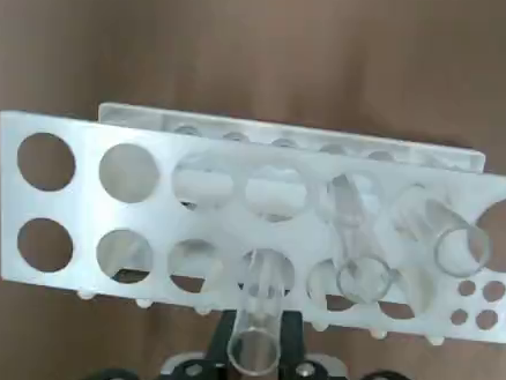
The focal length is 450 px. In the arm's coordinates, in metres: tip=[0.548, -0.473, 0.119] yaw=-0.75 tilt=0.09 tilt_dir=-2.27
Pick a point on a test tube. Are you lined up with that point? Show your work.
Test tube: pixel (253, 350)
Spot straight below the gripper: (263, 335)
Gap right in the image ~ -0.001 m
Gap up in the image ~ 0.009 m (measured parallel to the ground, though from here the point appears below the landing spot)
Image right, in the arm's axes = (cos(yaw), sin(yaw)) = (cos(-0.75), sin(-0.75)) = (0.732, -0.682)
Image up, in the arm's axes = (-sin(yaw), cos(yaw)) = (0.682, 0.732)
Move = gap right * image right + gap up * image up = -0.001 * (0.732, -0.682) + 0.009 * (0.682, 0.732) = (0.005, 0.007) m
Goal = tip + move = (0.548, -0.473) + (0.005, 0.007) = (0.553, -0.466) m
Length of the move = sqrt(0.005**2 + 0.007**2) = 0.009 m
Lined up (within 0.02 m)? 0.009 < 0.02, so yes
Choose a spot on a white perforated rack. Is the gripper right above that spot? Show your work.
White perforated rack: pixel (207, 180)
Spot straight below the gripper: (263, 335)
Gap right in the image ~ -0.023 m
Gap up in the image ~ 0.048 m
Image right, in the arm's axes = (cos(yaw), sin(yaw)) = (cos(-0.75), sin(-0.75)) = (0.732, -0.682)
Image up, in the arm's axes = (-sin(yaw), cos(yaw)) = (0.682, 0.732)
Move = gap right * image right + gap up * image up = -0.023 * (0.732, -0.682) + 0.048 * (0.682, 0.732) = (0.016, 0.051) m
Goal = tip + move = (0.548, -0.473) + (0.016, 0.051) = (0.564, -0.422) m
Length of the move = sqrt(0.016**2 + 0.051**2) = 0.053 m
Lined up (within 0.02 m)? 0.053 >= 0.02, so no
